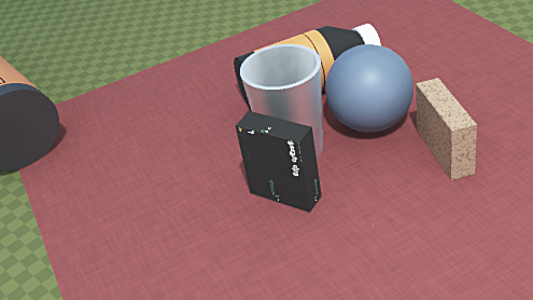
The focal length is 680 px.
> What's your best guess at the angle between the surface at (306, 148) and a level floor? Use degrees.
90
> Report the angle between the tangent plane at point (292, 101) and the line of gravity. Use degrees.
5
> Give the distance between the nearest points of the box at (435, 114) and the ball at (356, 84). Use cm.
0.4
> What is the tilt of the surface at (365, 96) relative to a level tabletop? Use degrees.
65
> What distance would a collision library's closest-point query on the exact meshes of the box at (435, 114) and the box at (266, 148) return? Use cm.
8.8
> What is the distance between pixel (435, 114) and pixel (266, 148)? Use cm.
12.0
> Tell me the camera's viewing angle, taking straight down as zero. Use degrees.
51
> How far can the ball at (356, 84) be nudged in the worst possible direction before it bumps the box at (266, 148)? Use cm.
5.5
